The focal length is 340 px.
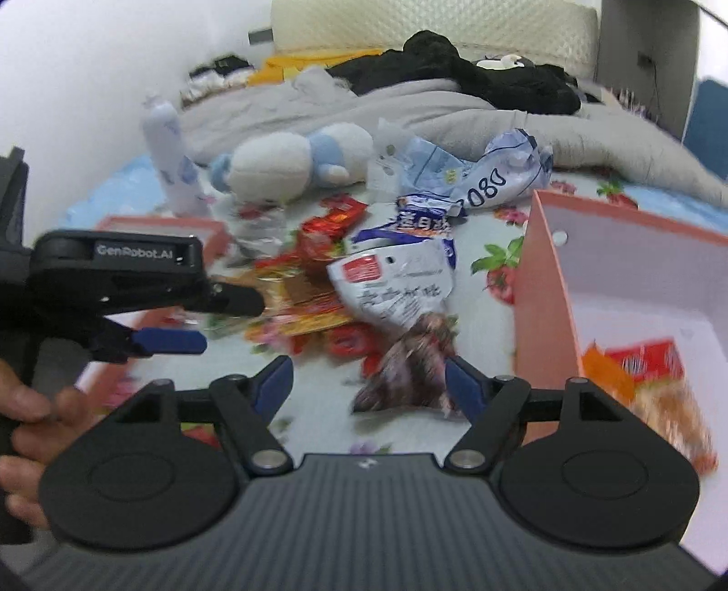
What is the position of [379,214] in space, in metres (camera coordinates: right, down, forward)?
(0.014, -0.096, 0.470)

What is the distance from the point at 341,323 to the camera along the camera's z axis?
296 millimetres

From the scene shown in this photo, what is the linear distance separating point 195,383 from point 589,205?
0.419 meters

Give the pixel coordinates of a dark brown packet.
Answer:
(409,372)

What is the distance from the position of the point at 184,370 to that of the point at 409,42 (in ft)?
3.985

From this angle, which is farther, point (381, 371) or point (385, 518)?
point (381, 371)

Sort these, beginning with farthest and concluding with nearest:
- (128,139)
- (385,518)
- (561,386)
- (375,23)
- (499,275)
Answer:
(375,23) → (128,139) → (499,275) → (561,386) → (385,518)

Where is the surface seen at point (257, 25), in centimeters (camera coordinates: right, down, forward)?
(-68.9, -158.3, 154.7)

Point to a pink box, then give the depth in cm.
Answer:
(546, 309), 21.3 cm

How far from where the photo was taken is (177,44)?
4.349 feet

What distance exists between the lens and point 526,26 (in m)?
1.252

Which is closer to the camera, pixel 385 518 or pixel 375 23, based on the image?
pixel 385 518

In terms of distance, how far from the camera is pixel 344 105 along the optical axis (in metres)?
0.647

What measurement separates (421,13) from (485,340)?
180.6cm

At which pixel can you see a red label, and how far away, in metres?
(361,268), 0.309 metres

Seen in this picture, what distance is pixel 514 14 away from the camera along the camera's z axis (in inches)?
48.35

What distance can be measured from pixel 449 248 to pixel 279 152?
0.274 m

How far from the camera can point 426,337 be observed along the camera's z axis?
10.15 inches

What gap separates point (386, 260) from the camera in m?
0.319

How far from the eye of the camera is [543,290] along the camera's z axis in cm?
22.6
